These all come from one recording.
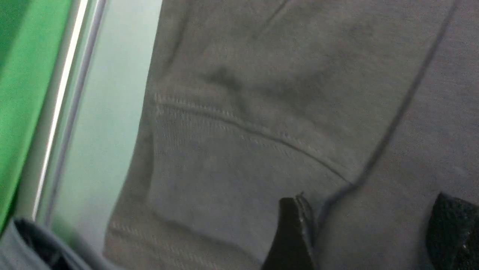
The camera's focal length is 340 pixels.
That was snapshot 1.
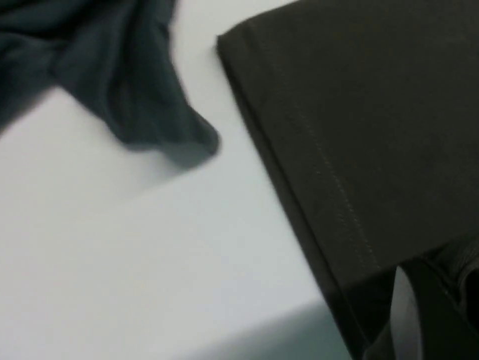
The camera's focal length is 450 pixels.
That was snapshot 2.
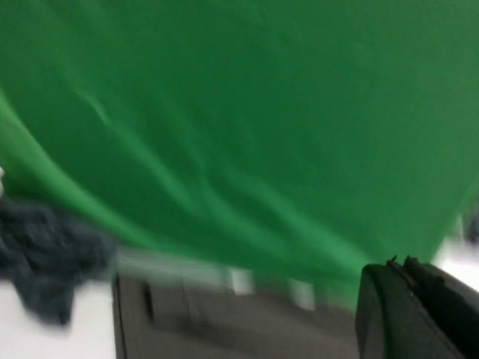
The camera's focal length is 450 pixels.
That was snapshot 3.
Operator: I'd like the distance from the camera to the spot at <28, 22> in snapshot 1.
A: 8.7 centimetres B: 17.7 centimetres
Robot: B
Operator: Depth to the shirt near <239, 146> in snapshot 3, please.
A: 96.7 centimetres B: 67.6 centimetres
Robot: B
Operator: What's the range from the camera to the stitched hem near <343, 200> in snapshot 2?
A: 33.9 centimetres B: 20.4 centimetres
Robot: B
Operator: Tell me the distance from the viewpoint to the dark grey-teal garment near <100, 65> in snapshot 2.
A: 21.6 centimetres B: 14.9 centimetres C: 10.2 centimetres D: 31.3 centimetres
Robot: A
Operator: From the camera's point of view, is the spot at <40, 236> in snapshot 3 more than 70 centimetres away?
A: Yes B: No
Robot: B
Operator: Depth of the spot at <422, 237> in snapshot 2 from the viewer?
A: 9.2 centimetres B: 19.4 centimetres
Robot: B
